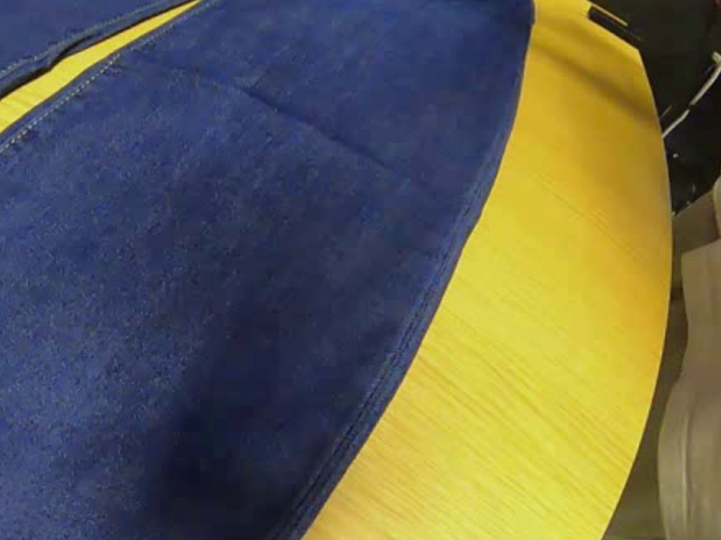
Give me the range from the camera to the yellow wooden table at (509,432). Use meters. 0.170 m
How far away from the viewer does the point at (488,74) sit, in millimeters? 285 mm
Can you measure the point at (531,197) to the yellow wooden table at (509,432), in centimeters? 12.1 cm
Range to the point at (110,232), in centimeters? 15.9 cm
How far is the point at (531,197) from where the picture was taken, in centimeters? 23.6 cm
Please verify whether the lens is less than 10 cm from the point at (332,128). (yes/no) no
